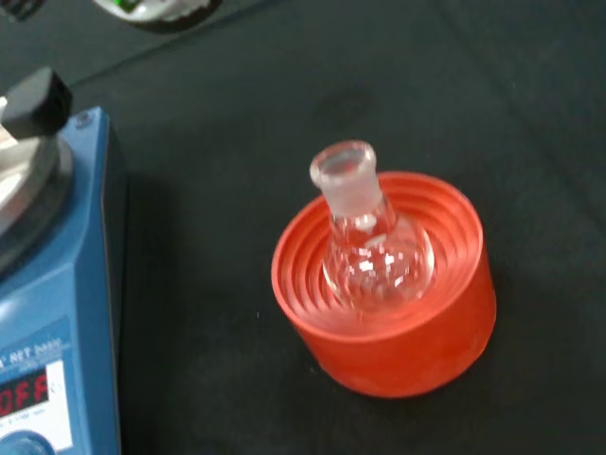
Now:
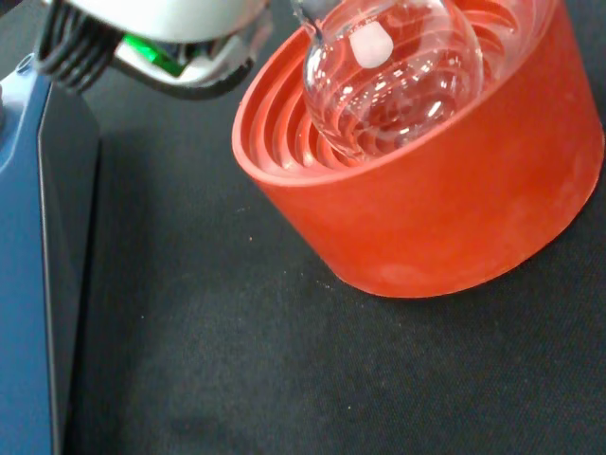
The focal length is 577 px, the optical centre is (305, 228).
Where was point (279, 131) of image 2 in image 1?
[300, 269]
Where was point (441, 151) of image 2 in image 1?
[402, 340]
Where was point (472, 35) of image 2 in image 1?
[430, 256]
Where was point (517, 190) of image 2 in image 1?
[438, 356]
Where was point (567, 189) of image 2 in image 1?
[467, 353]
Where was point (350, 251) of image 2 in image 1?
[337, 366]
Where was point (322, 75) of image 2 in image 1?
[338, 257]
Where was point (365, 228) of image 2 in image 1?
[350, 362]
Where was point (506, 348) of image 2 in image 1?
[416, 439]
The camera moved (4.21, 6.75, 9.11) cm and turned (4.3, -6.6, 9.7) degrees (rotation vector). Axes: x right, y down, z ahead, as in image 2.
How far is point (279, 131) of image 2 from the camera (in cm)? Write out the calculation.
Same point in image 1: (300, 269)
Lens distortion: small
With the camera's turn undone = (300, 269) rotated by (-4.3, 6.6, -9.7) degrees = (377, 308)
Disparity in y = 308 - 131 = 177 px
Pixels from centre = 308 - 228 = 80 px
Depth = (focal length * move down - pixels from centre * move ahead) / disparity = (577 * 6.75 - 80 * 9.11) / 177 = (3894.75 - 728.8) / 177 = 3165.95 / 177 = 17.9 cm
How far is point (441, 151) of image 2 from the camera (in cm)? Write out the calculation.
Same point in image 1: (402, 340)
Lens distortion: small
With the camera's turn undone = (402, 340) rotated by (-4.3, 6.6, -9.7) degrees = (496, 365)
Disparity in y = 365 - 151 = 214 px
Pixels from centre = 365 - 228 = 137 px
Depth = (focal length * move down - pixels from centre * move ahead) / disparity = (577 * 6.75 - 137 * 9.11) / 214 = (3894.75 - 1248.07) / 214 = 2646.68 / 214 = 12.4 cm
